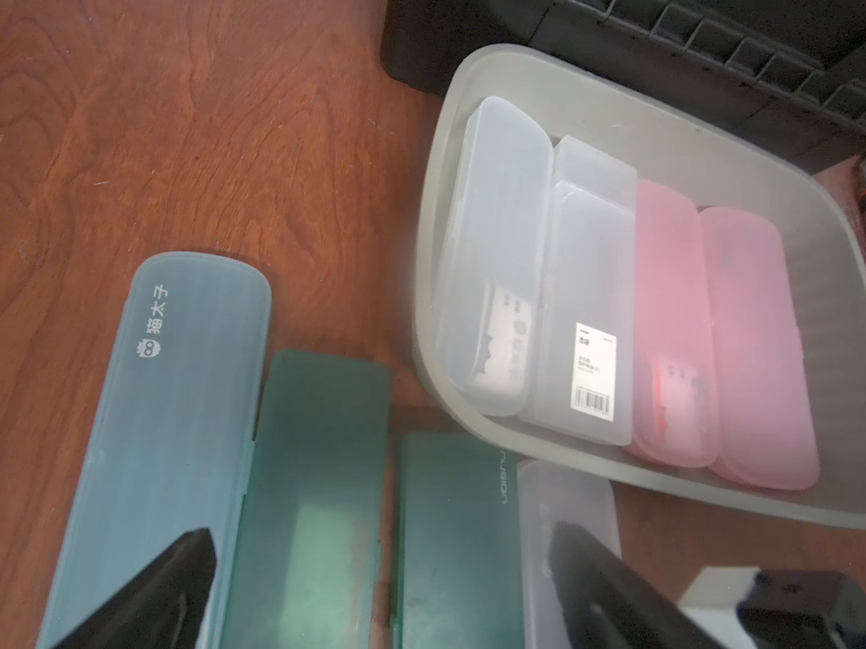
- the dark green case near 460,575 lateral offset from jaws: 3.9 centimetres right
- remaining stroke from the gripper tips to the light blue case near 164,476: 6.9 centimetres
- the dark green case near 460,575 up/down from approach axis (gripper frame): 10.4 centimetres down
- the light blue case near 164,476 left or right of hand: left
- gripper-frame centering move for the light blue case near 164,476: 11.0 centimetres left / 5.2 centimetres down
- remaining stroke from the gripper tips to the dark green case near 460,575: 5.4 centimetres
